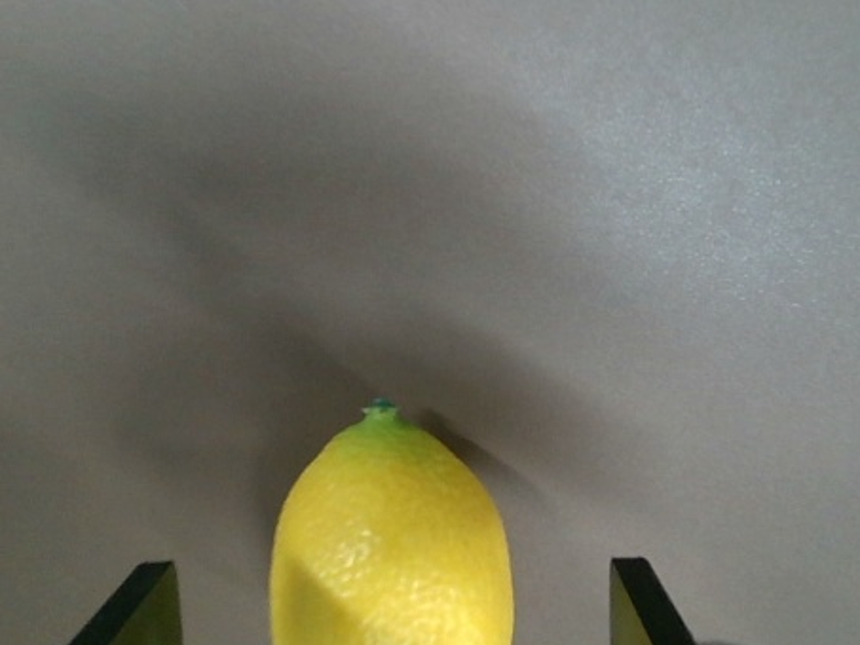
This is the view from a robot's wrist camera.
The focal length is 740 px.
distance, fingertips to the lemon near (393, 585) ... 6 millimeters
